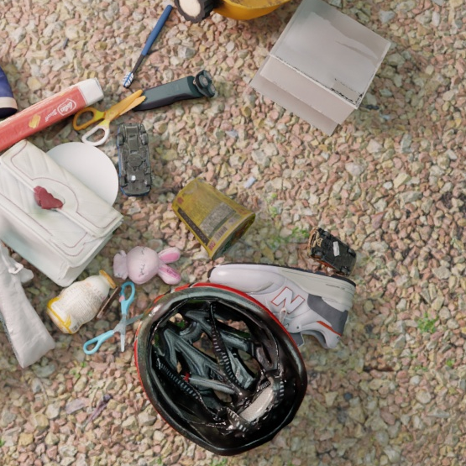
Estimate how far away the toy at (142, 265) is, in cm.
119.6
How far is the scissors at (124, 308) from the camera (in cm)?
116.6
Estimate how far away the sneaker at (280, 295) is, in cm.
118.8
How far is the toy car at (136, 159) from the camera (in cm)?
122.4
